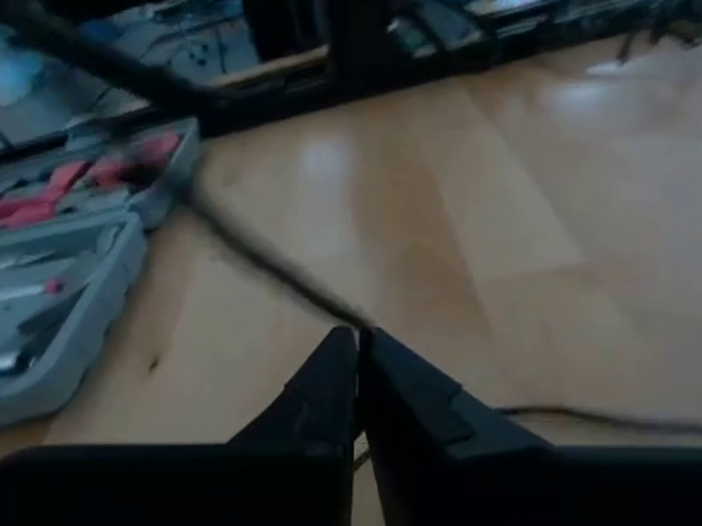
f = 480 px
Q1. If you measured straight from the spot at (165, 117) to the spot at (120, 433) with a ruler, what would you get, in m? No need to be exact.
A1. approximately 0.28 m

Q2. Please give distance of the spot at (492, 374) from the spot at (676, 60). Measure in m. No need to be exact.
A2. approximately 0.25 m

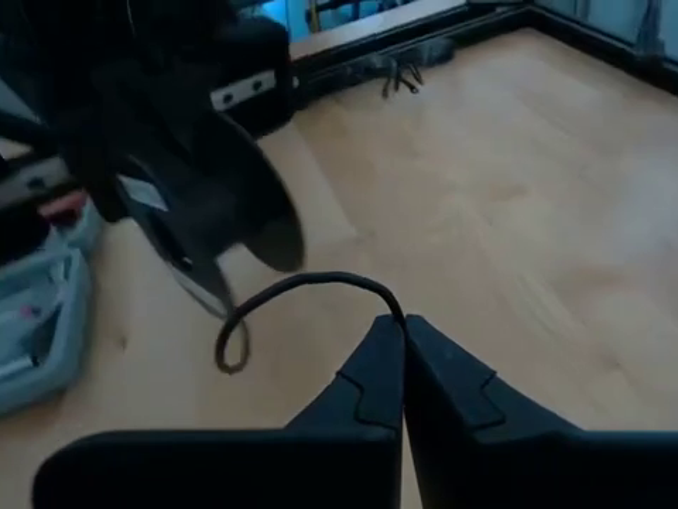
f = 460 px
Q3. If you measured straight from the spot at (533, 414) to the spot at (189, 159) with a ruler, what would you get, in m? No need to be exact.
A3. approximately 0.16 m

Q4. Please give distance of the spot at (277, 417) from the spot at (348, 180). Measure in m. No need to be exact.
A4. approximately 0.21 m

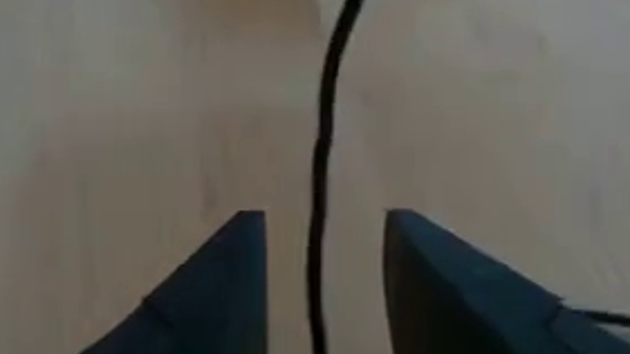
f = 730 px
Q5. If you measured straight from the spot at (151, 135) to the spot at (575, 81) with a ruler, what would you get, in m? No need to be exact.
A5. approximately 0.12 m

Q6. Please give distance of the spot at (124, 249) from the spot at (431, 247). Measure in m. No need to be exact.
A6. approximately 0.09 m

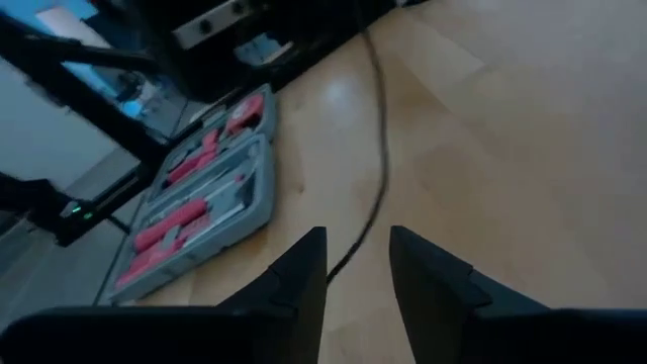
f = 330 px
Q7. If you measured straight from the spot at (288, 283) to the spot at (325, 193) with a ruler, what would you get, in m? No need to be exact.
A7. approximately 0.20 m

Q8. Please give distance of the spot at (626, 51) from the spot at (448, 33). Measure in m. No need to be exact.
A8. approximately 0.15 m

